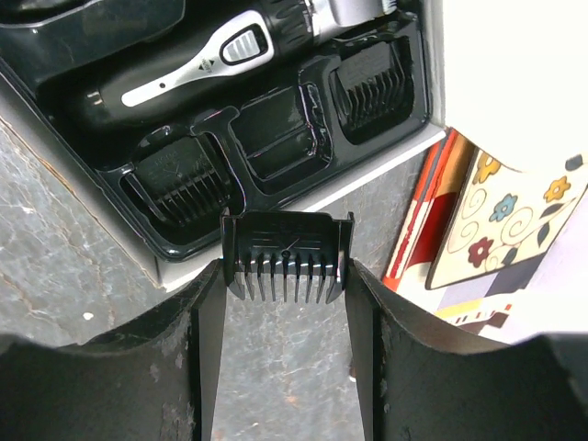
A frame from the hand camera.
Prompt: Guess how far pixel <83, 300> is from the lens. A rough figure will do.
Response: 266 mm

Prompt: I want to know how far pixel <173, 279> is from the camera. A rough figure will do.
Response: 212 mm

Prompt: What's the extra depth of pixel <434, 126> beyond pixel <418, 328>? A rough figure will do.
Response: 151 mm

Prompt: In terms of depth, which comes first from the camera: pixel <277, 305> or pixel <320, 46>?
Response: pixel <320, 46>

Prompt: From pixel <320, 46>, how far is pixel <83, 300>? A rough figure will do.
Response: 241 mm

